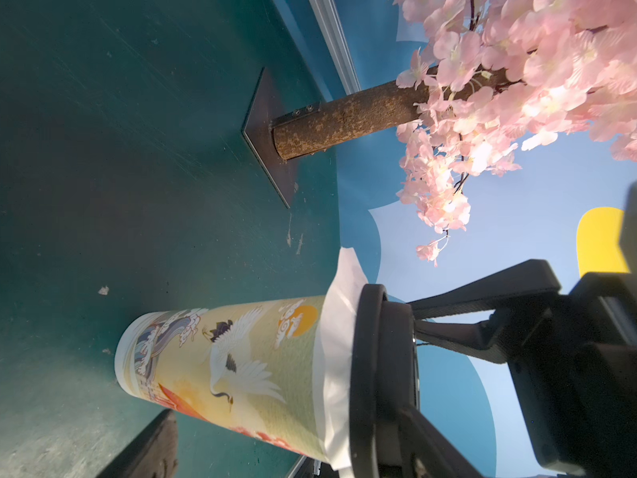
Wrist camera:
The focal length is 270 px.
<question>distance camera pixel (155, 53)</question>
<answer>8.7 in</answer>
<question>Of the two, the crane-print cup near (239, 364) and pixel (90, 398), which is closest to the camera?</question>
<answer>the crane-print cup near (239, 364)</answer>
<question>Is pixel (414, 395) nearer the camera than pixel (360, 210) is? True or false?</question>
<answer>true</answer>
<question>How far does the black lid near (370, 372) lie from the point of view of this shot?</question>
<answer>4.0 in</answer>
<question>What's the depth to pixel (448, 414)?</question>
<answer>25.1 in</answer>
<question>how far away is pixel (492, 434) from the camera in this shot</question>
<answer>24.2 in</answer>
